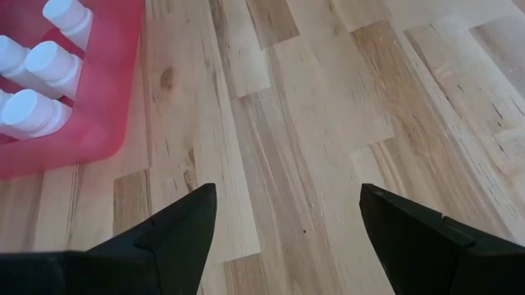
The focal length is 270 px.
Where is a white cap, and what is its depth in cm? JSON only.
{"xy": [28, 113], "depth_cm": 22.2}
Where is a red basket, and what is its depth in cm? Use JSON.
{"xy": [88, 139], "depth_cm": 24.1}
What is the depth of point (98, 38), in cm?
26.2
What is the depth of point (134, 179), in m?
0.257
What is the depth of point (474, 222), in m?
0.176
